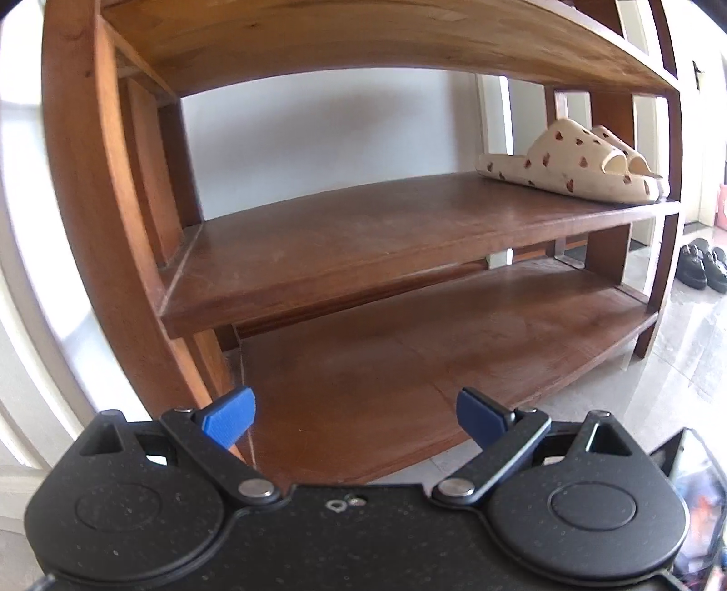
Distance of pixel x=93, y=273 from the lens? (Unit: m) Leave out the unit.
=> 0.131
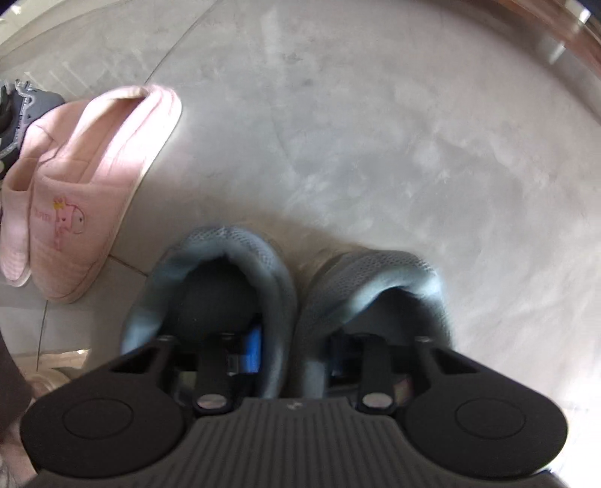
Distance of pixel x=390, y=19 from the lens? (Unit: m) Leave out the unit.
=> 0.266
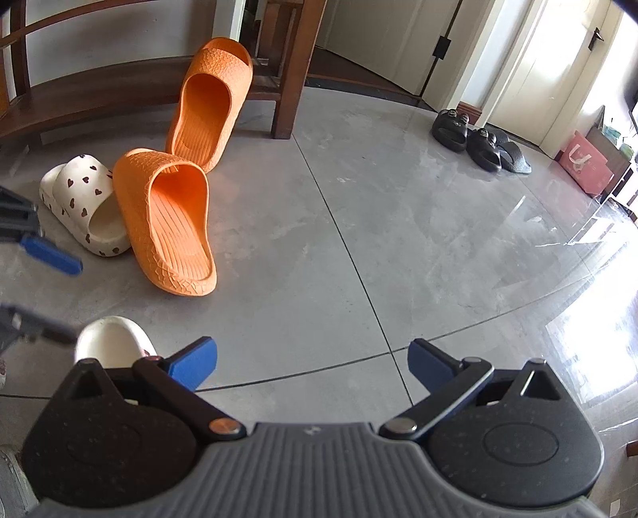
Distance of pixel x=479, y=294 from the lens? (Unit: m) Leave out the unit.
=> 0.418
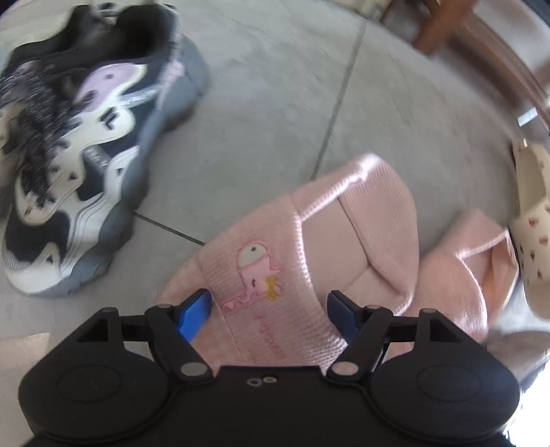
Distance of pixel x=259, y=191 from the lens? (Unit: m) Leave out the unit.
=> 0.240
